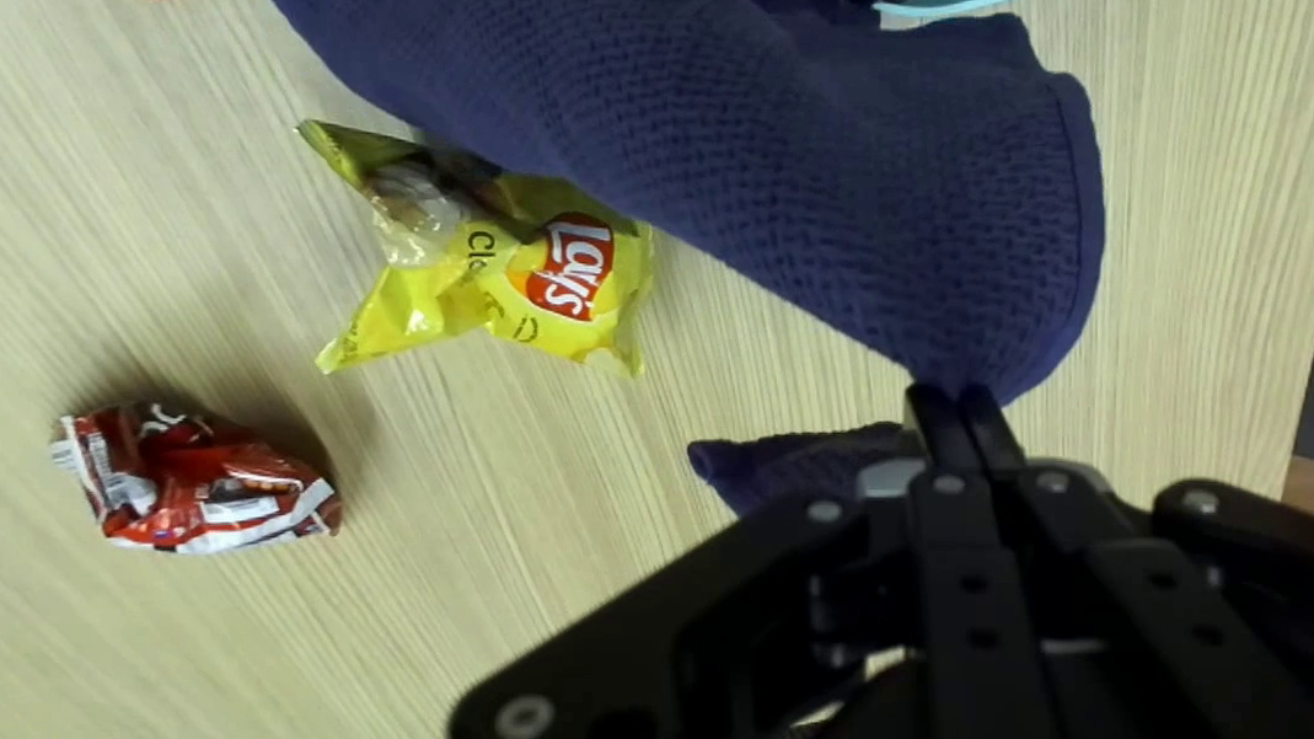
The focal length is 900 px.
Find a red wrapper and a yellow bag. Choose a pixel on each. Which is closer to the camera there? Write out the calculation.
Red wrapper: at (192, 488), depth ≈ 44.2 cm
Yellow bag: at (514, 257), depth ≈ 37.3 cm
Comparison: 37.3 < 44.2
Closer: yellow bag
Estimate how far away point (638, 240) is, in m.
0.404
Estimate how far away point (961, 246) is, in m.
0.161
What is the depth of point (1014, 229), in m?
0.163
